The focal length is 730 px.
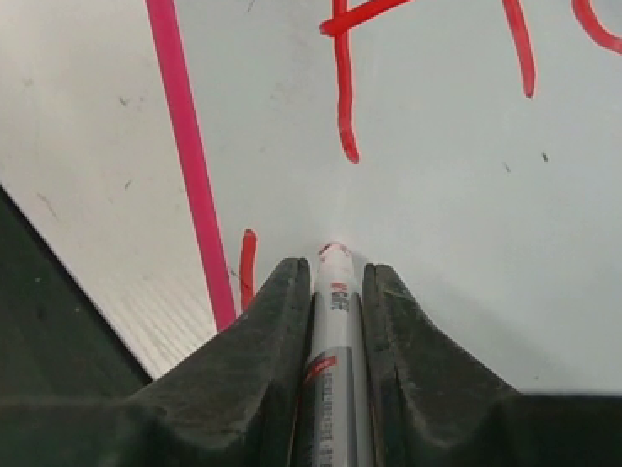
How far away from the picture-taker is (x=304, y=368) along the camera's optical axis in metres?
0.110

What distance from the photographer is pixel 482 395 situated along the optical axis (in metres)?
0.081

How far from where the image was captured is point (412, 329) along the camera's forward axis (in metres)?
0.105

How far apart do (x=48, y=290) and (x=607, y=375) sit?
218 mm

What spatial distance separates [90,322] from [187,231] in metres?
0.053

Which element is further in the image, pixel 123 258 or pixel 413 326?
pixel 123 258

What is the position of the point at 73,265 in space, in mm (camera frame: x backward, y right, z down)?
(-306, -97, 13)

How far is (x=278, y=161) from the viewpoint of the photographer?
173 mm

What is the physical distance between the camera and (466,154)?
0.166 metres

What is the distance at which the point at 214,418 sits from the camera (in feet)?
0.242

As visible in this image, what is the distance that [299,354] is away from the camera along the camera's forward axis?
109mm

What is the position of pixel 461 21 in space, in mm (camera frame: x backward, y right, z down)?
(-152, 32, -45)

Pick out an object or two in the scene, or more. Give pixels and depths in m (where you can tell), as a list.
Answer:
- grey marker (331, 408): 0.097 m
- short red stroke (246, 270)

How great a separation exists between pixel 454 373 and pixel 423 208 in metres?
0.090

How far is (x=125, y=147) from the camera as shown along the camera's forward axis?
1.039ft

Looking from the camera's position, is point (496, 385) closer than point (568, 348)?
Yes

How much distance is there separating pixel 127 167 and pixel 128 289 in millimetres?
52

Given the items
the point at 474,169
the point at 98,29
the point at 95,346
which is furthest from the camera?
the point at 98,29
